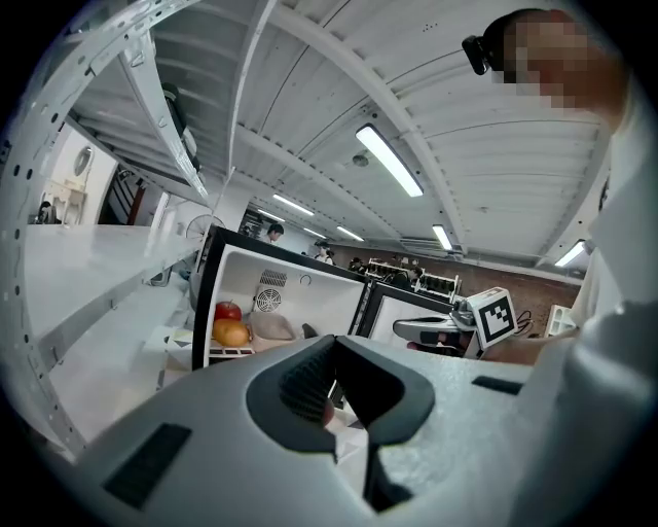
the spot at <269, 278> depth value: 0.5 meters
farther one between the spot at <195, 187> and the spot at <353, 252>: the spot at <353, 252>
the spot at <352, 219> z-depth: 4.6 meters
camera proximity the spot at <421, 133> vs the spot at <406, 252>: the spot at <421, 133>
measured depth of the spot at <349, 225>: 4.7 meters
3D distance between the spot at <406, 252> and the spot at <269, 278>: 4.8 meters
